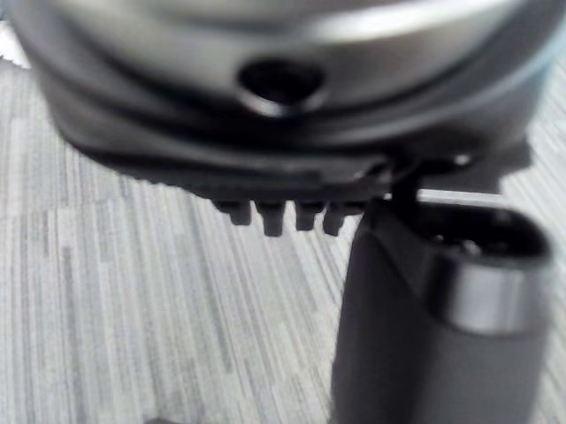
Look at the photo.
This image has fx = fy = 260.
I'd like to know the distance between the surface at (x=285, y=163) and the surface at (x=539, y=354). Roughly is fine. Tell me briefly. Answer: About 0.05 m, straight-line.
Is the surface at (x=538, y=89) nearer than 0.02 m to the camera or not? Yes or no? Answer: No
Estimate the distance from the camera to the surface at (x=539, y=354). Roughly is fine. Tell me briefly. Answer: The depth is 0.04 m.
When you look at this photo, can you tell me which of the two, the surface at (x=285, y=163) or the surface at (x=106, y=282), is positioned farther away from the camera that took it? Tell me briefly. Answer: That would be the surface at (x=106, y=282).
